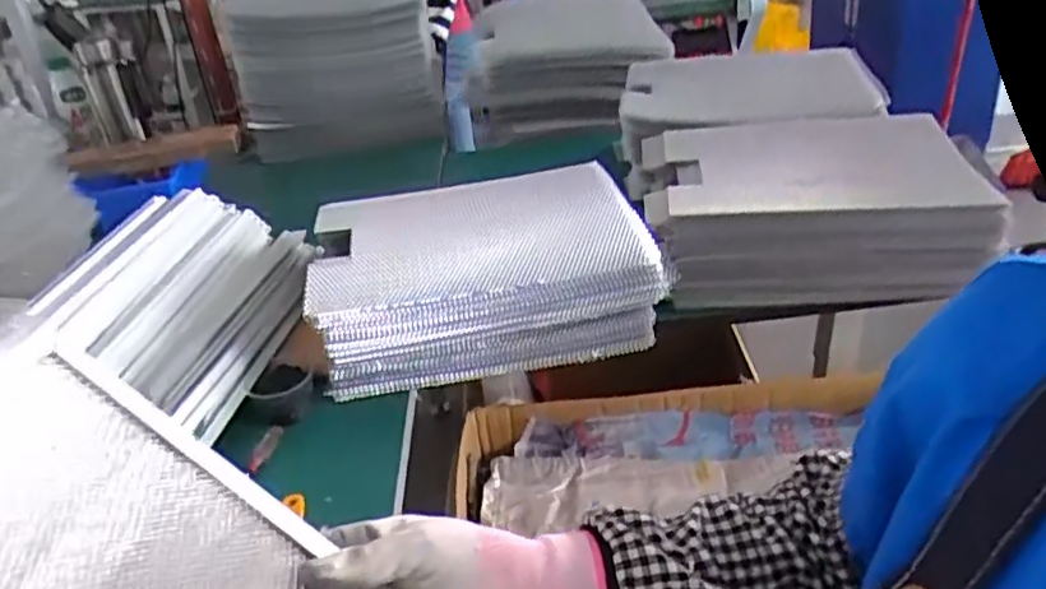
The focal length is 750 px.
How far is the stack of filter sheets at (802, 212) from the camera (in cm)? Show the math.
Edges: (646, 219), (1009, 201)
Actual size ≈ 42.0 cm
Apparent size = √((1009 - 646)² + (219 - 201)²) = 363 px
Distance from the camera = focal length × actual size / apparent size = 750 × 42.0 / 363 = 86.8 cm
